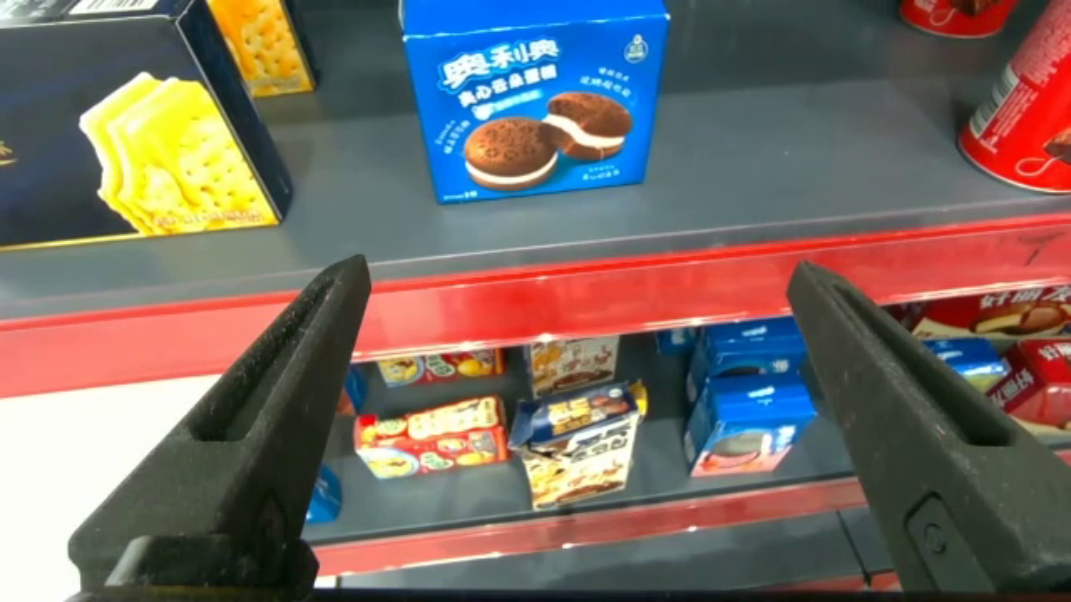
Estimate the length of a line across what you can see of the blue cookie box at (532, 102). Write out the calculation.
Real size: about 10.7 cm
Opposite edges: (417, 102), (655, 102)
Apparent size = 655 - 417 = 238 px
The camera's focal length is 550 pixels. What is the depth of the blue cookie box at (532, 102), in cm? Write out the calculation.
Depth = focal length * real size / apparent size = 550 * 10.7 / 238 = 24.7 cm
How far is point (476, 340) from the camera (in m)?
0.273
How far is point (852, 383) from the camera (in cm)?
9.8
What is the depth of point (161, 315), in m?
0.243
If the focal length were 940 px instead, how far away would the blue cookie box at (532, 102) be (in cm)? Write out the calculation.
Depth = focal length * real size / apparent size = 940 * 10.7 / 238 = 42.3 cm
